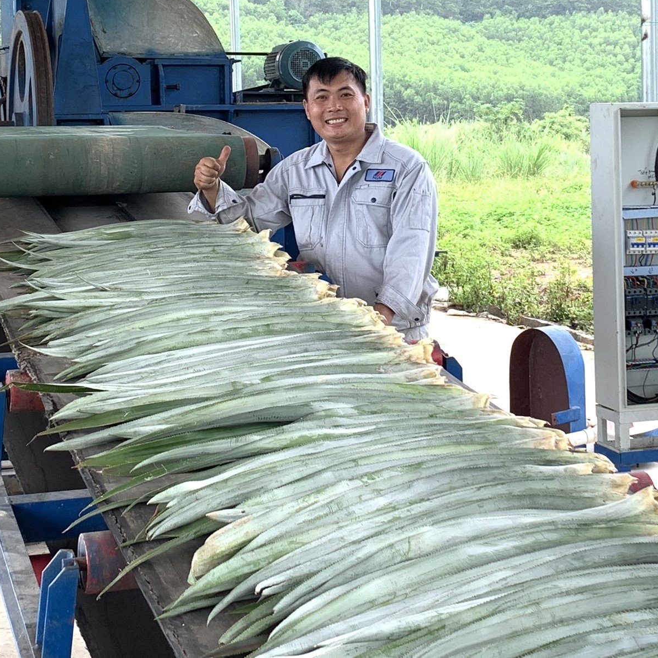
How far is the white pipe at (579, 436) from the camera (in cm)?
427.3
